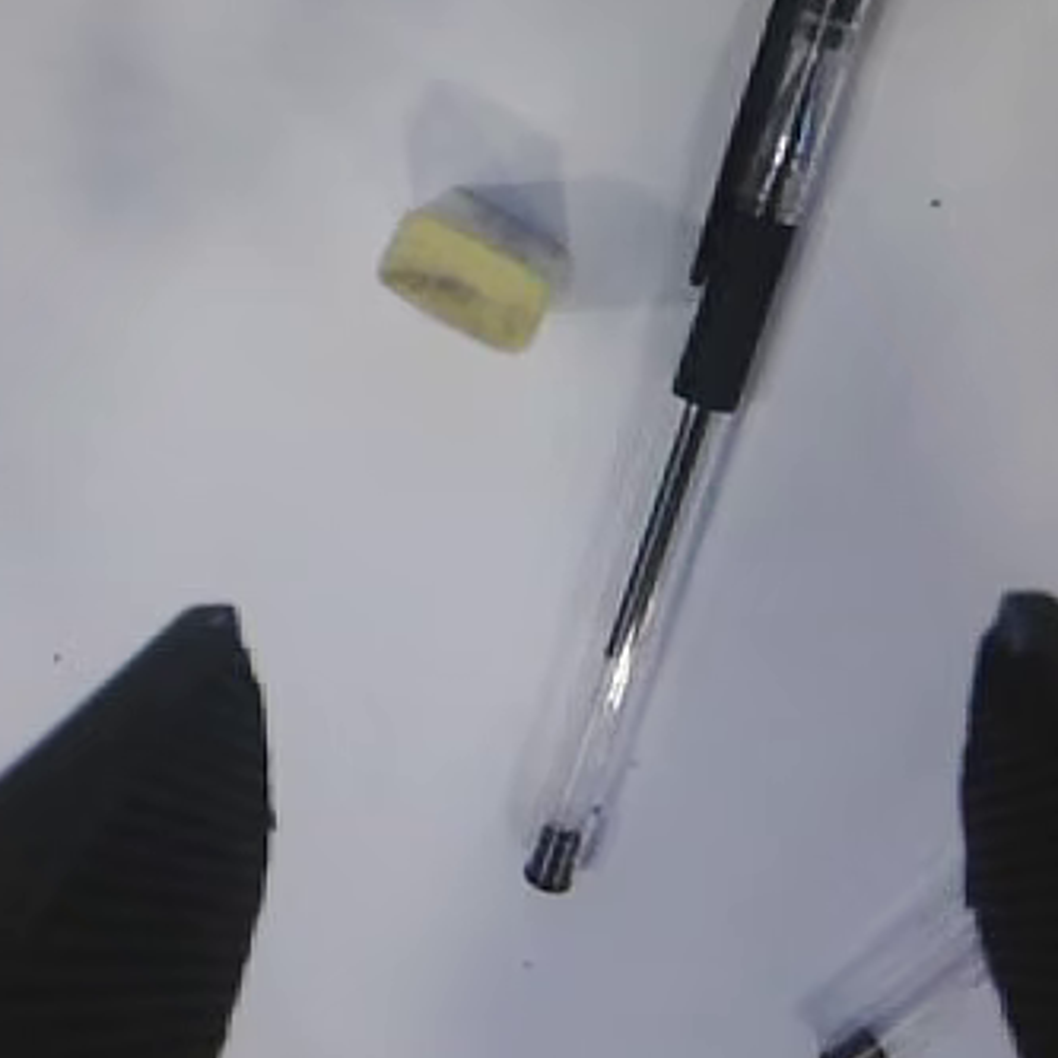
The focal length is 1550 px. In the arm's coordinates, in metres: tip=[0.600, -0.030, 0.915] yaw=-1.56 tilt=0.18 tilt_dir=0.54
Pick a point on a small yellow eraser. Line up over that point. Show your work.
Small yellow eraser: at (468, 265)
Spot straight below the gripper: (660, 271)
Error right in the picture ≈ -0.025 m
Error up in the picture ≈ 0.008 m
Picture right, in the arm's axes = (cos(yaw), sin(yaw)) = (cos(-1.56), sin(-1.56)) = (0.011, -1.000)
Picture up, in the arm's axes = (-sin(yaw), cos(yaw)) = (1.000, 0.011)
Move = error right × picture right + error up × picture up = -0.025 × (0.011, -1.000) + 0.008 × (1.000, 0.011) = (0.008, 0.025) m
Target = tip + move = (0.600, -0.030) + (0.008, 0.025) = (0.608, -0.005) m
Distance to move = √(0.008² + 0.025²) = 0.026 m
Already lined up (within 0.02 m)? 0.026 ≥ 0.02, so no
